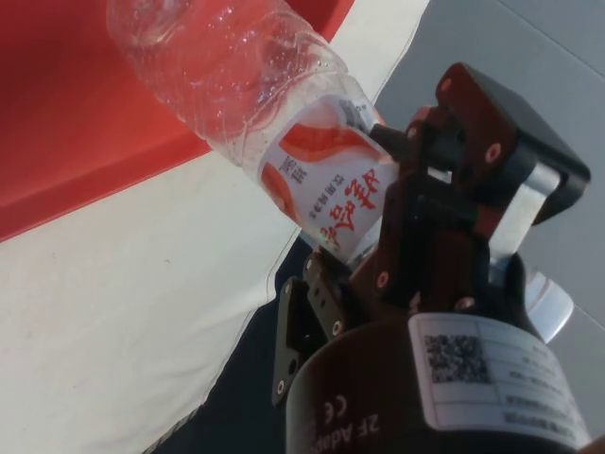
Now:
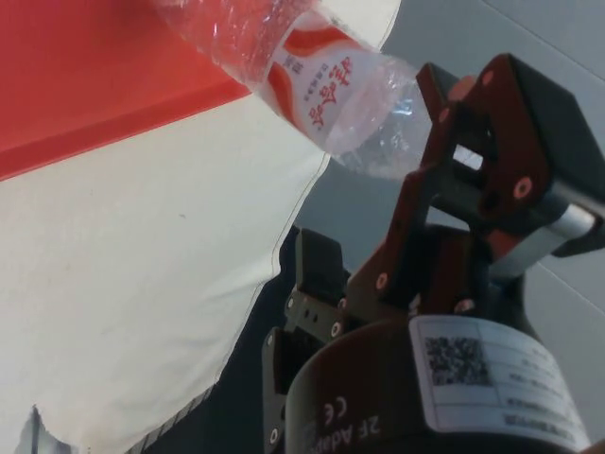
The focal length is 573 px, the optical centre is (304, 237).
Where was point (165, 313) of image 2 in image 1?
[145, 357]
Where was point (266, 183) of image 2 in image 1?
[260, 218]
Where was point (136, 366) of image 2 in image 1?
[113, 409]
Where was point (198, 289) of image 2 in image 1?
[183, 328]
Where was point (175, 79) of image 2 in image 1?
[148, 134]
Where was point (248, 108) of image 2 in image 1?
hidden
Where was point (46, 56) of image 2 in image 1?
out of view
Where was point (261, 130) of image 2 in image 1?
hidden
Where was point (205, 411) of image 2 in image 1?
[192, 429]
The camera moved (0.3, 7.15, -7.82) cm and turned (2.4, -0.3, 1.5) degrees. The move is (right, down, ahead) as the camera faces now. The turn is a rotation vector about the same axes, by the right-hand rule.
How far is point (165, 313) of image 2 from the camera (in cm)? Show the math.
In image 1: (145, 357)
Lens distortion: small
With the camera's turn undone = (145, 357) rotated by (-2.4, 0.3, -1.5) degrees = (150, 386)
Shift in y = 386 - 313 = 73 px
Pixels from centre = 386 - 237 = 149 px
Depth = (focal length * move down - pixels from centre * move ahead) / shift = (573 * 7.15 - 149 * (-7.82)) / 73 = (4096.95 - (-1165.18)) / 73 = 5262.13 / 73 = 72.1 cm
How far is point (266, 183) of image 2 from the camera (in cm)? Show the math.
In image 1: (260, 218)
Lens distortion: small
With the camera's turn undone = (260, 218) rotated by (-2.4, 0.3, -1.5) degrees = (263, 243)
Shift in y = 243 - 183 = 60 px
Pixels from centre = 243 - 237 = 6 px
Depth = (focal length * move down - pixels from centre * move ahead) / shift = (573 * 7.15 - 6 * (-7.82)) / 60 = (4096.95 - (-46.92)) / 60 = 4143.87 / 60 = 69.1 cm
